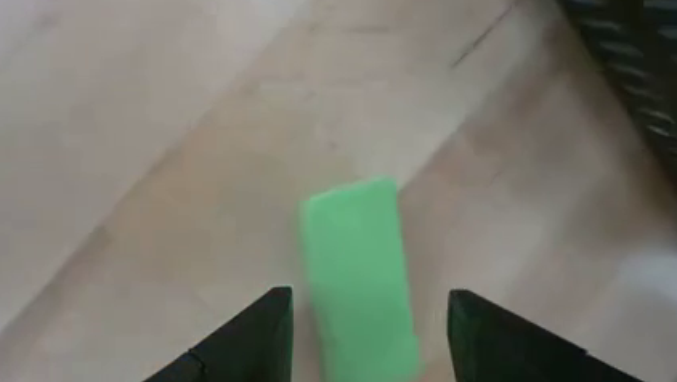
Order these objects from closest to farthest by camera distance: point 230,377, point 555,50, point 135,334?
point 230,377
point 135,334
point 555,50

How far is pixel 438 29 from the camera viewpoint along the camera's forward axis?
12.1 centimetres

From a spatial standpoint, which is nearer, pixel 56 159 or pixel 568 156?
pixel 56 159

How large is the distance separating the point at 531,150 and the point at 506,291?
4.1 centimetres

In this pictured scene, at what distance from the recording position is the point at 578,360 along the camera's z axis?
73mm

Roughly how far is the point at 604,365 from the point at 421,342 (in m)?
0.07

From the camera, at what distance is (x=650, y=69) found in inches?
4.63

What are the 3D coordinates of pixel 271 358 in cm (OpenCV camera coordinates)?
(-1.1, 2.7, 8.1)

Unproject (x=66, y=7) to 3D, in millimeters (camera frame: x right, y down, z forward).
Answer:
(-50, -33, 94)

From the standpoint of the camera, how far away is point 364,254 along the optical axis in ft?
0.39

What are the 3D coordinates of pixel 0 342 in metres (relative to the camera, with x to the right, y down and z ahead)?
(-0.070, 0.032, 0.104)

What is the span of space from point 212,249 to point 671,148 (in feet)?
0.39

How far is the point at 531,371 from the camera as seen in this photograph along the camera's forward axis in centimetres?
7.1

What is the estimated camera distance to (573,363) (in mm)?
72

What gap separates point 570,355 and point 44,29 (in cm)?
10.4

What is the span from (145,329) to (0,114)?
53 mm

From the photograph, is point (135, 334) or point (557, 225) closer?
point (135, 334)

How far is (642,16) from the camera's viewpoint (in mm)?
105

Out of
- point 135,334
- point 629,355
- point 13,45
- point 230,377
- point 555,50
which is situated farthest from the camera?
point 629,355

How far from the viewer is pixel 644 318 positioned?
17.3 centimetres

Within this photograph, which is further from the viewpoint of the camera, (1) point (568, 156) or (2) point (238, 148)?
(1) point (568, 156)

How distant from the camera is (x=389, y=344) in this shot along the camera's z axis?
0.416ft

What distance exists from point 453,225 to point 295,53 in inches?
2.35
